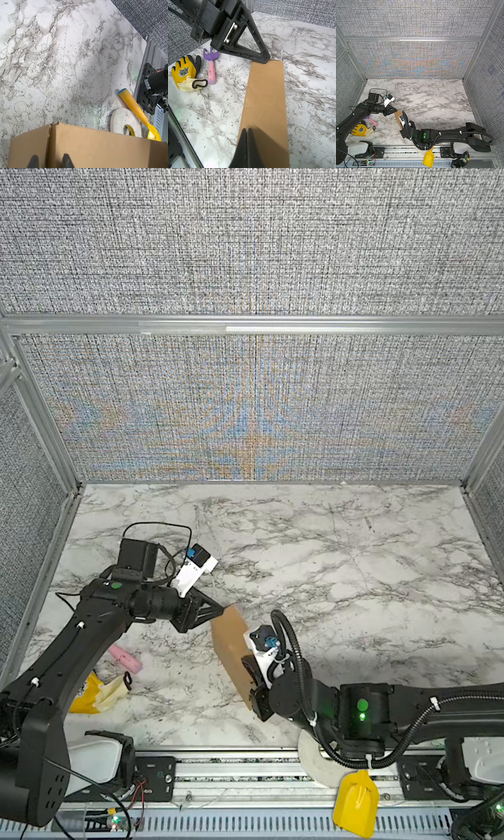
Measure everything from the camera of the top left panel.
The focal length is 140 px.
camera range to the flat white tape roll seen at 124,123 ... 0.389 metres
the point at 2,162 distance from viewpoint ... 0.185 metres
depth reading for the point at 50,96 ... 0.282 metres
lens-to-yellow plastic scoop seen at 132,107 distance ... 0.418 metres
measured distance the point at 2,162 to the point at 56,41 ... 0.275 metres
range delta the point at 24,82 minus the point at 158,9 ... -0.433 metres
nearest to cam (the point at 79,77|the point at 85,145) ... the point at 85,145
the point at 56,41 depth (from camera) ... 0.348 metres
